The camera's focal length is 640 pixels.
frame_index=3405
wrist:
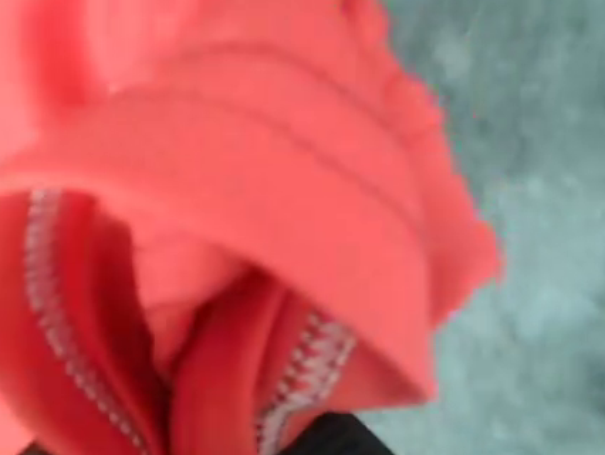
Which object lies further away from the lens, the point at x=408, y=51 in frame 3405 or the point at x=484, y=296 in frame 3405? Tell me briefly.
The point at x=484, y=296 in frame 3405 is further.
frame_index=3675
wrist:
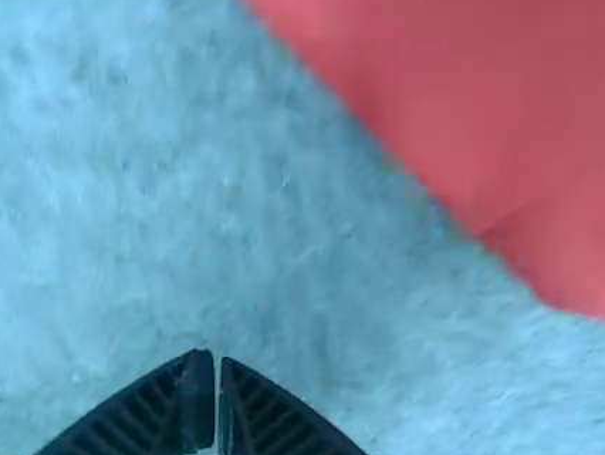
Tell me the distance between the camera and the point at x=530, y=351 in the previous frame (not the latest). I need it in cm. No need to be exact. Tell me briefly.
Roughly 17 cm from the viewpoint.
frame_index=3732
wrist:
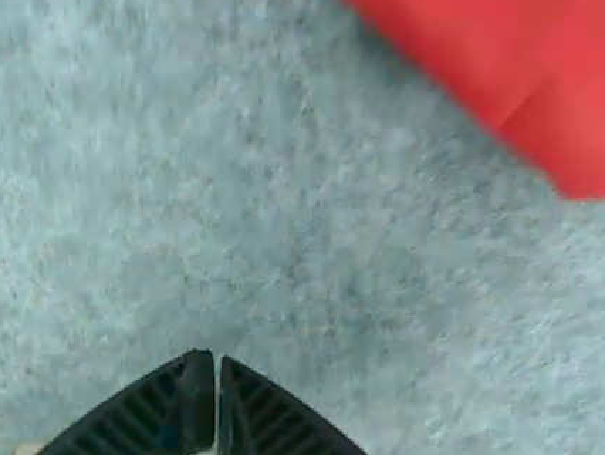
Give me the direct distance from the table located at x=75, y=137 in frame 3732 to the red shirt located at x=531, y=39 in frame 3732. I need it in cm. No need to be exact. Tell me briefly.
13 cm or so.
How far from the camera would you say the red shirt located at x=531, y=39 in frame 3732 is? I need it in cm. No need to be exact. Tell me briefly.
About 17 cm from the camera.
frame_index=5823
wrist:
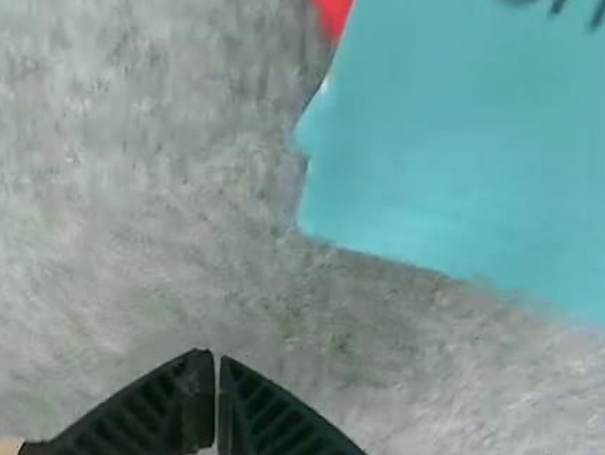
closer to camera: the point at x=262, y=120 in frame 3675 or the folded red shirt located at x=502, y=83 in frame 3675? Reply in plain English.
Going with the folded red shirt located at x=502, y=83 in frame 3675.
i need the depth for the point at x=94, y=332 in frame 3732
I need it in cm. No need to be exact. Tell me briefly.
Its depth is about 22 cm.
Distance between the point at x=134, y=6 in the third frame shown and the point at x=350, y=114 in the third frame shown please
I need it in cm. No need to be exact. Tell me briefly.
Approximately 7 cm.
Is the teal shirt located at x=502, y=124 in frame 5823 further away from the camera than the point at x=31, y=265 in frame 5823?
No.
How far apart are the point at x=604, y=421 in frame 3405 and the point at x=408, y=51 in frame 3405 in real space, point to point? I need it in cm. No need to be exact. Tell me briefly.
12 cm
